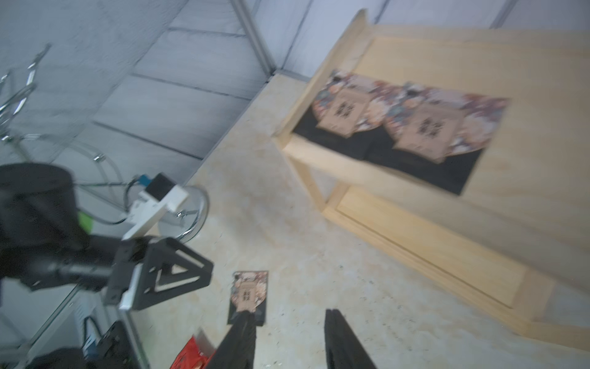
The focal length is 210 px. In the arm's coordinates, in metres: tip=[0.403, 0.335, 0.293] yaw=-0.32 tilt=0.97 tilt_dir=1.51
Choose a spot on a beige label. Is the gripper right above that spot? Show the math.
Beige label: at (435, 121)
Where the gripper would land: (352, 308)
Gap right in the picture ≈ 0.102 m
Gap up in the picture ≈ 0.133 m
Picture right, in the arm's axes = (cos(yaw), sin(yaw)) = (cos(-0.32), sin(-0.32)) = (0.949, -0.315)
Picture up, in the arm's axes = (-sin(yaw), cos(yaw)) = (0.315, 0.949)
Move = gap right * picture right + gap up * picture up = 0.102 * (0.949, -0.315) + 0.133 * (0.315, 0.949) = (0.139, 0.094) m
New position = tip + move = (0.403, 0.335) + (0.139, 0.094) = (0.542, 0.429) m
Distance to move = sqrt(0.139^2 + 0.094^2) = 0.168 m
Lined up (within 0.02 m)? 0.168 >= 0.02, so no
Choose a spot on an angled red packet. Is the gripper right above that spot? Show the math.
Angled red packet: at (189, 352)
Where the gripper would land: (352, 308)
Gap right in the picture ≈ -0.298 m
Gap up in the picture ≈ -0.073 m
Picture right, in the arm's axes = (cos(yaw), sin(yaw)) = (cos(-0.32), sin(-0.32)) = (0.949, -0.315)
Picture up, in the arm's axes = (-sin(yaw), cos(yaw)) = (0.315, 0.949)
Move = gap right * picture right + gap up * picture up = -0.298 * (0.949, -0.315) + (-0.073) * (0.315, 0.949) = (-0.306, 0.025) m
New position = tip + move = (0.403, 0.335) + (-0.306, 0.025) = (0.097, 0.360) m
Distance to move = sqrt((-0.306)^2 + 0.025^2) = 0.307 m
Lined up (within 0.02 m)? 0.307 >= 0.02, so no
